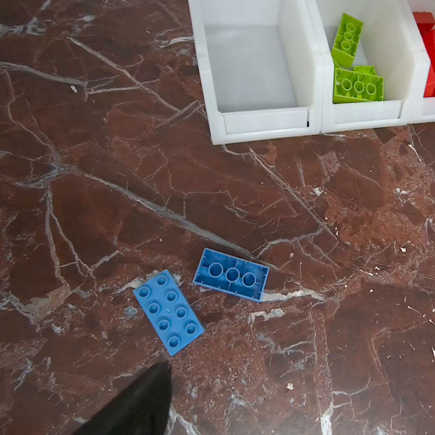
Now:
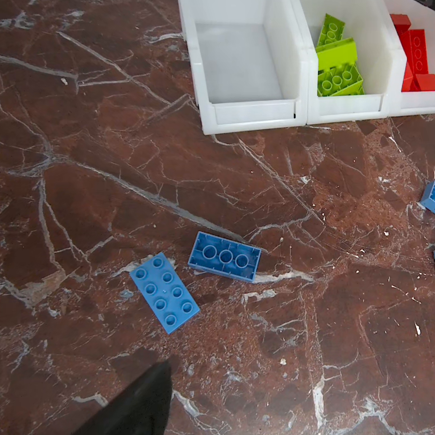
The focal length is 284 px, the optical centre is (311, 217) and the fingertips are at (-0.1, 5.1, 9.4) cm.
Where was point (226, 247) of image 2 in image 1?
[233, 264]
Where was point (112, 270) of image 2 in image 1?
[117, 286]
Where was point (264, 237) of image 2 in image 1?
[273, 252]
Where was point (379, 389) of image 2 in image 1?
[392, 418]
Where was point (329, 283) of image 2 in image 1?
[340, 303]
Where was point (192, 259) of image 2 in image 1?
[197, 277]
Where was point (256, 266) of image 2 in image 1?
[264, 284]
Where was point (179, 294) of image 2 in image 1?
[183, 315]
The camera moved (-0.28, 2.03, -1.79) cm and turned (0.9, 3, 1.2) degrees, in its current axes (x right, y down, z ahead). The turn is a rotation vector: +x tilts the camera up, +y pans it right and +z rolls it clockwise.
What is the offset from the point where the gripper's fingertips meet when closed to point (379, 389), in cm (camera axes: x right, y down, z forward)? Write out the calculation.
In image 1: (392, 418)
Lens distortion: small
With the camera's turn undone = (392, 418) rotated by (-0.9, -3, -1.2) degrees = (381, 420)
Disparity in y = 420 − 389 = 31 px
Pixels from centre = 420 − 217 = 203 px
Depth = (focal length × move down − pixels from centre × move ahead) / disparity = (284 × 2.03 − 203 × (-1.79)) / 31 = (576.52 − (-363.37)) / 31 = 939.89 / 31 = 30.3 cm
Right of the camera ≈ 7.3 cm
Down from the camera ≈ 17.1 cm
From the fingertips = (right, down, depth) − fingertips = (7.3, 17.1, 30.3) − (-0.1, 5.1, 9.4) = (7.4, 12.0, 20.9) cm
Between the fingers? no
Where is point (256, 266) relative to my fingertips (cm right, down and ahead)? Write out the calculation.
In image 1: (264, 284)
Lens distortion: small
With the camera's turn undone = (264, 284) rotated by (-0.9, -3, -1.2) degrees = (250, 291)
Disparity in y = 291 − 266 = 25 px
Pixels from centre = 291 − 217 = 74 px
Depth = (focal length × move down − pixels from centre × move ahead) / disparity = (284 × 2.03 − 74 × (-1.79)) / 25 = (576.52 − (-132.46)) / 25 = 708.98 / 25 = 28.4 cm
Right of the camera ≈ -5.4 cm
Down from the camera ≈ 4.5 cm
From the fingertips = (right, down, depth) − fingertips = (-5.4, 4.5, 28.4) − (-0.1, 5.1, 9.4) = (-5.3, -0.6, 19.0) cm
Between the fingers? no
